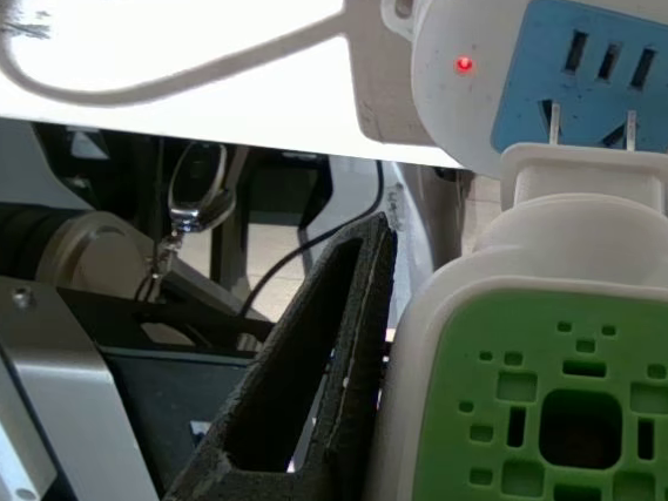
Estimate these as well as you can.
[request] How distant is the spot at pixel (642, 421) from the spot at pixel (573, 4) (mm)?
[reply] 80
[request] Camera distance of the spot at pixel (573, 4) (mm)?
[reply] 130
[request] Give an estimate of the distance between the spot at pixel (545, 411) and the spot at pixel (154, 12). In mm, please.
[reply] 135
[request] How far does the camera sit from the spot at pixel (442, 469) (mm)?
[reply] 84
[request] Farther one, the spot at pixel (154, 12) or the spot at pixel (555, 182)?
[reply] spot at pixel (154, 12)
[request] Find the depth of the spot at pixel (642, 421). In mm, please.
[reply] 82
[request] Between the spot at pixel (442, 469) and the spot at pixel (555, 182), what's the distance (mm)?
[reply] 46
